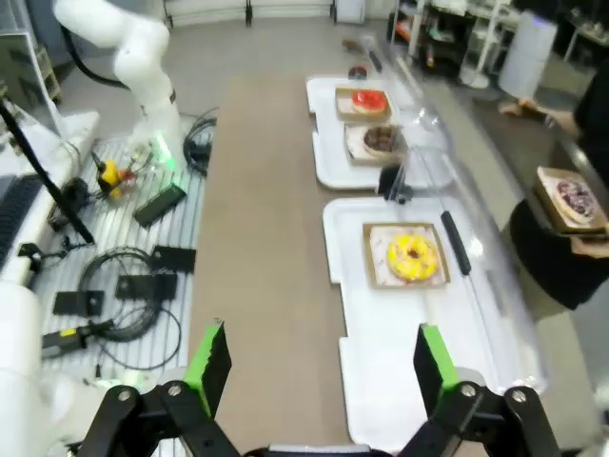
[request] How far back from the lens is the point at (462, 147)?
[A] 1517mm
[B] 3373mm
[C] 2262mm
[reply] C
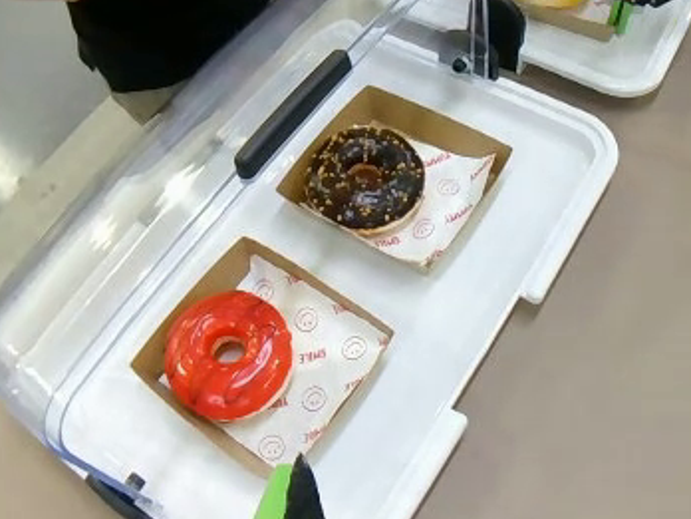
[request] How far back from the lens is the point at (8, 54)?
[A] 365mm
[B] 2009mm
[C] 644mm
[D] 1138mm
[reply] B
